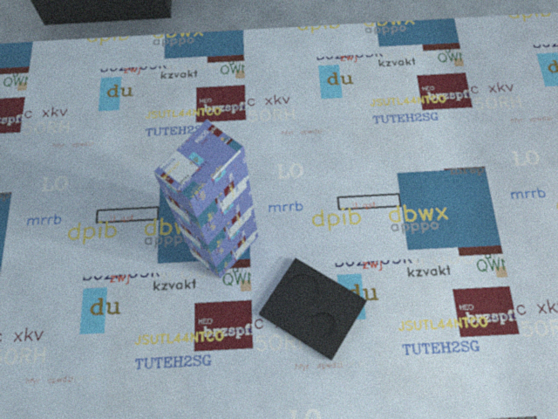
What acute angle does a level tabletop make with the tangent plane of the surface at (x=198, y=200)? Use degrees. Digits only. 89
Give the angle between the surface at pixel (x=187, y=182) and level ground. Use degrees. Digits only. 0
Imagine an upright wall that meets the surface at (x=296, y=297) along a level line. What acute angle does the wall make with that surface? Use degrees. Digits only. 90
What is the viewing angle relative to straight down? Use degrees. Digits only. 24
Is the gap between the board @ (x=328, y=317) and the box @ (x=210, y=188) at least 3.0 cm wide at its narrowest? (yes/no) Yes
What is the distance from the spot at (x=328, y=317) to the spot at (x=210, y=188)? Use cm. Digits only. 25.9
